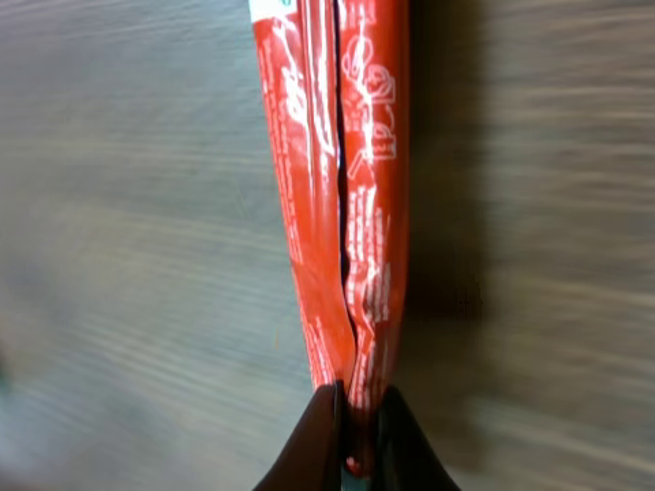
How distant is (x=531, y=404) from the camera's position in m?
0.09

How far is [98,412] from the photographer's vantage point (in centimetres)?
19.0

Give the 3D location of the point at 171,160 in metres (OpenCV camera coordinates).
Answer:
(-0.040, -0.022, 0.118)

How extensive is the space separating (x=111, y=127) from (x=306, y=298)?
0.08 metres

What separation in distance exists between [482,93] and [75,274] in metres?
0.15

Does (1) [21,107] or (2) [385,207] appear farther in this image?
(1) [21,107]

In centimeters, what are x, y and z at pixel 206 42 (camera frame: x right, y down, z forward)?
(-2.7, -4.5, 10.0)

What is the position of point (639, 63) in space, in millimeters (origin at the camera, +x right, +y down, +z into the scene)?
(46, -27, 61)

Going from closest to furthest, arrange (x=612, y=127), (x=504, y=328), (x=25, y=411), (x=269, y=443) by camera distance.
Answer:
(x=612, y=127) < (x=504, y=328) < (x=269, y=443) < (x=25, y=411)

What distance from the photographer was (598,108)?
0.07 meters

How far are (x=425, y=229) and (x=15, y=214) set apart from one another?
155 millimetres

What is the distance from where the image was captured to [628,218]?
0.225 feet

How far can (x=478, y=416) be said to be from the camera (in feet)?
0.32

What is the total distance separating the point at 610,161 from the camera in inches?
2.65

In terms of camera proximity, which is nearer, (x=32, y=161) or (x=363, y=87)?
(x=363, y=87)

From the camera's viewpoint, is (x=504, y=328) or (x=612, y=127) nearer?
(x=612, y=127)

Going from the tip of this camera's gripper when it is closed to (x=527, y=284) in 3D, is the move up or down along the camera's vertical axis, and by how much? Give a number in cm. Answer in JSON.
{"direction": "up", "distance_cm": 2.7}

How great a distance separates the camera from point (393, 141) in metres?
0.07

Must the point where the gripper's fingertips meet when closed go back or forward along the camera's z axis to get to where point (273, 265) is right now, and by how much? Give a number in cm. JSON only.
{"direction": "forward", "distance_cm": 1.8}

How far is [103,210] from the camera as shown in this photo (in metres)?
0.14

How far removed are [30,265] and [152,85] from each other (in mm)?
104

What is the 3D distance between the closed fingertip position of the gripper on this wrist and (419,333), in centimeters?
2.0

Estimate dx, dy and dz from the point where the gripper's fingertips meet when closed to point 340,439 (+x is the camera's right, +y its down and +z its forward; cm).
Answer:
(-0.5, 0.1, -1.4)

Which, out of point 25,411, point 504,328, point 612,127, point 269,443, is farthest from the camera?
point 25,411

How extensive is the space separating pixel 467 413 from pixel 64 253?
0.14m

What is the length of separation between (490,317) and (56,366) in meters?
0.19

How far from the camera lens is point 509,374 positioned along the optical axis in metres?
0.09
